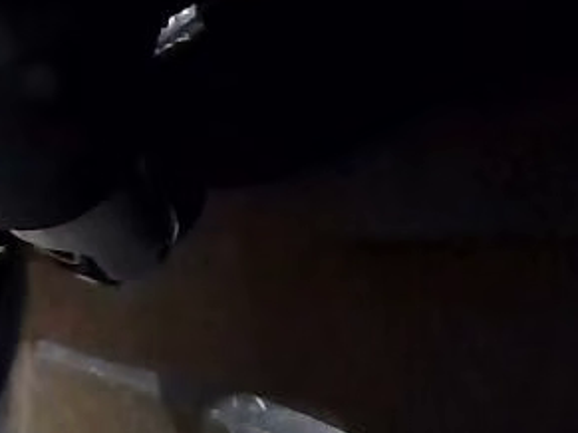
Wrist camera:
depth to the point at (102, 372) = 137 mm
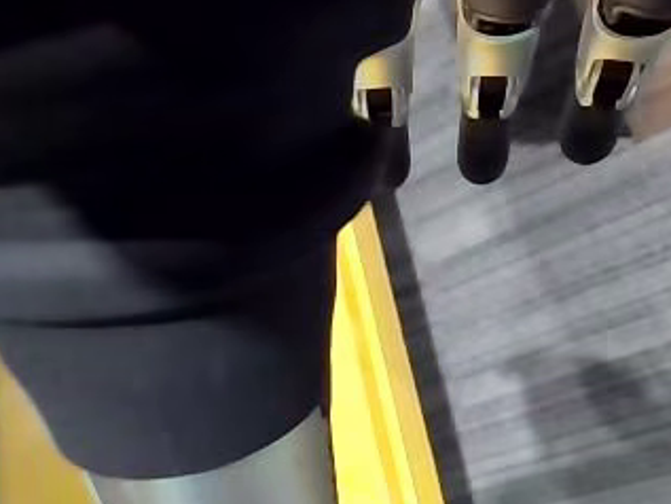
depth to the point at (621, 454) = 556 mm
